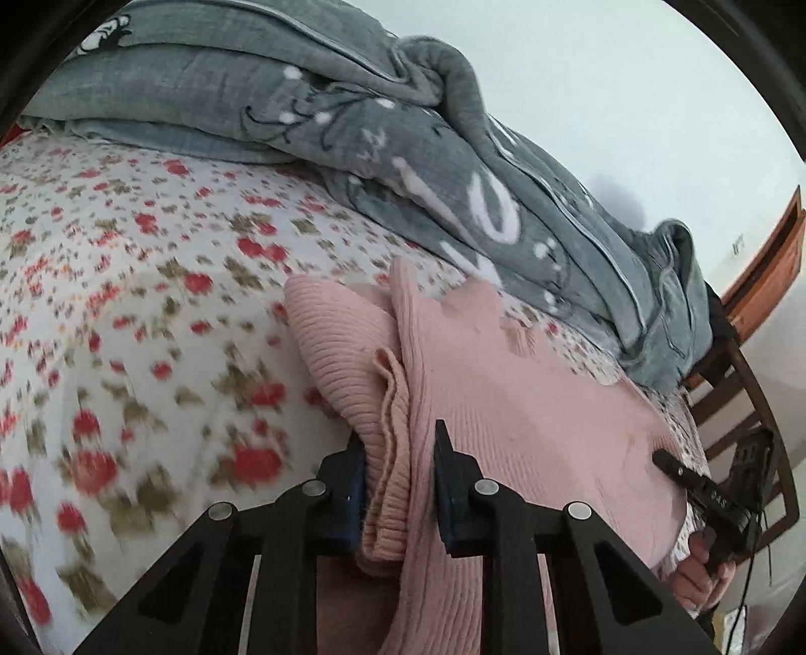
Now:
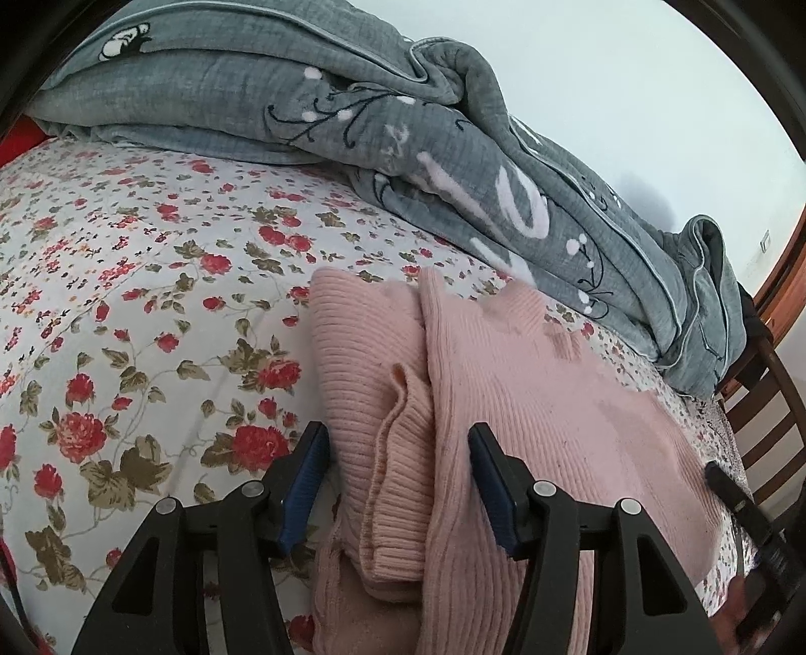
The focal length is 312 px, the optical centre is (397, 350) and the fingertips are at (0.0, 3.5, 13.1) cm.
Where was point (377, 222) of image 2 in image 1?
[350, 228]
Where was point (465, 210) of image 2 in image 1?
[437, 214]
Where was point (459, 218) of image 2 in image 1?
[431, 222]
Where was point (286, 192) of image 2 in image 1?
[261, 196]
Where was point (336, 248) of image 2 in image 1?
[311, 258]
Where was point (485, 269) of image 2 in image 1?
[453, 272]
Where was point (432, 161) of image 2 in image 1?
[408, 167]
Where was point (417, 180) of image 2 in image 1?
[390, 183]
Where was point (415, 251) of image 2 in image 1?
[387, 257]
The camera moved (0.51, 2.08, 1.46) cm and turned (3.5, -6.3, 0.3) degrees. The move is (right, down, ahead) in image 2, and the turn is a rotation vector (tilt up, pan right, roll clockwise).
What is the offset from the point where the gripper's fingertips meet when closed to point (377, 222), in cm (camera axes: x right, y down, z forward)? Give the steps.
Match in image 1: (350, 228)
Lens distortion: small
Corrected for the turn = (350, 228) rotated by (-3.5, 6.3, -0.3) degrees = (385, 251)
Disparity in y = 251 − 222 = 29 px
Pixels from centre = 251 − 350 = -99 px
Depth = (focal length × move down − pixels from centre × move ahead) / disparity = (312 × 2.08 − (-99) × 1.46) / 29 = (648.96 − (-144.54)) / 29 = 793.5 / 29 = 27.4 cm
Right of the camera ≈ -1.9 cm
Down from the camera ≈ -12.0 cm
From the fingertips = (right, down, depth) − fingertips = (-1.9, -12.0, 27.4) − (0.0, 3.5, 13.1) = (-1.9, -15.5, 14.3) cm
Between the fingers? no
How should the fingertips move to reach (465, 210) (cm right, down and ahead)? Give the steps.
Match in image 1: (437, 214)
Lens distortion: too large to triangulate
Estimated depth ≈ 30.6 cm
Right of the camera ≈ 7.3 cm
Down from the camera ≈ -15.1 cm
From the fingertips = (right, down, depth) − fingertips = (7.3, -15.1, 30.6) − (0.0, 3.5, 13.1) = (7.3, -18.6, 17.5) cm
Between the fingers? no
